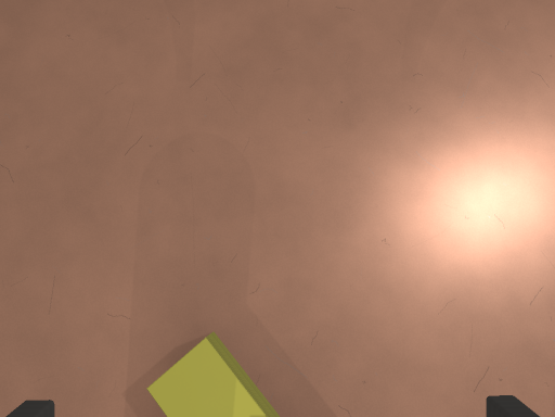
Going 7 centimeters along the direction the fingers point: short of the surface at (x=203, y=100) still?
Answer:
Yes
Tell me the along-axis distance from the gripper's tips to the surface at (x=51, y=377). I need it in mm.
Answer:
103 millimeters ahead.
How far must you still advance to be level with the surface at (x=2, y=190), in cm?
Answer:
Around 12.6 centimeters forward.
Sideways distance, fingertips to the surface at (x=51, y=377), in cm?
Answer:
Roughly 11.6 centimeters to the left.
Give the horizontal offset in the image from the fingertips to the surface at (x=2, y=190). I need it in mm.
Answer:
Estimate: 157 millimeters to the left.
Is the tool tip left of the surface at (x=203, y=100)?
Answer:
No
